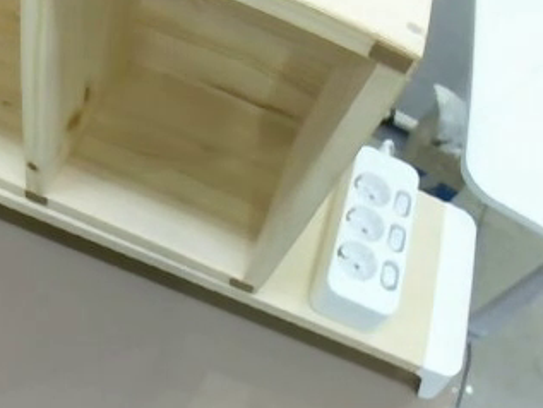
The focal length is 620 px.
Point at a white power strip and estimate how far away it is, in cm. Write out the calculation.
Location: (360, 270)
Edges: (327, 228), (407, 249)
Size in pixels = √((407 - 327)² + (249 - 228)²) = 83 px
True size ≈ 7.5 cm
Distance = focal length × true size / size in pixels = 620 × 7.5 / 83 = 56.0 cm
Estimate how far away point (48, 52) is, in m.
0.364
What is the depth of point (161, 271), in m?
0.574
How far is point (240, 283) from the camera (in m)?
0.520
